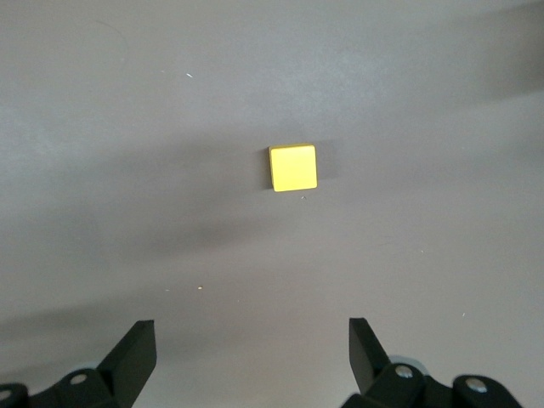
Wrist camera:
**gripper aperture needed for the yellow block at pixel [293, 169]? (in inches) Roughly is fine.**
My estimate is 2 in.

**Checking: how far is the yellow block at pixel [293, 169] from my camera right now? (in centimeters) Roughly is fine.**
That's 38 cm.

